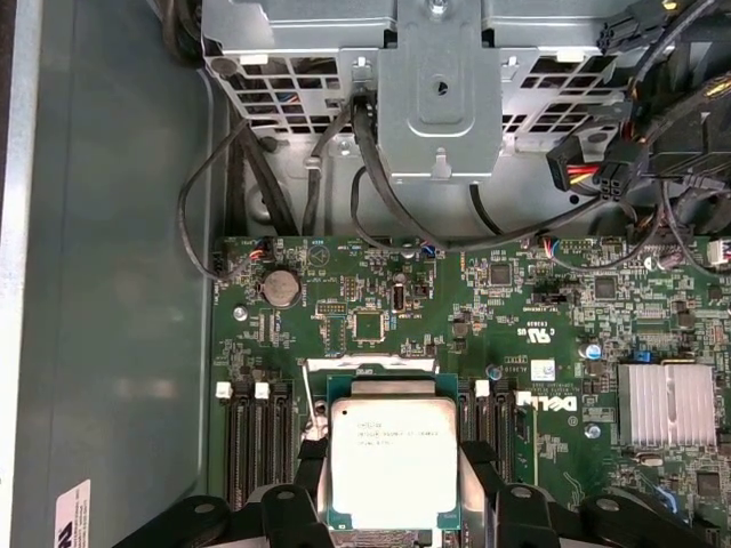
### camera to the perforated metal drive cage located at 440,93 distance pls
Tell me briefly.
179 millimetres from the camera.

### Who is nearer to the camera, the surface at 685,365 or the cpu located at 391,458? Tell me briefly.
The cpu located at 391,458, by the look of it.

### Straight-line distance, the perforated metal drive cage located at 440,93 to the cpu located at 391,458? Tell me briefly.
138 millimetres or so.

